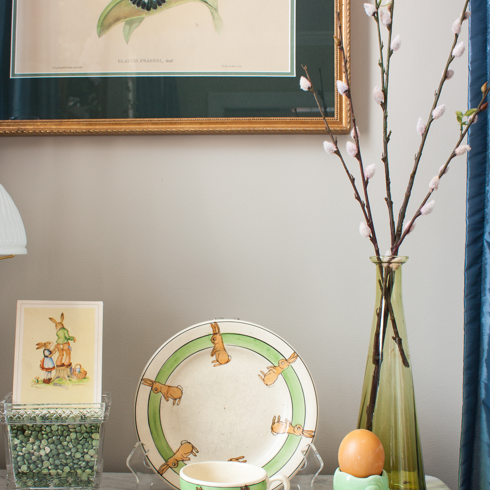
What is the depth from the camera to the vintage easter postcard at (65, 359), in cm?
77.8
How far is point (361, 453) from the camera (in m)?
0.67
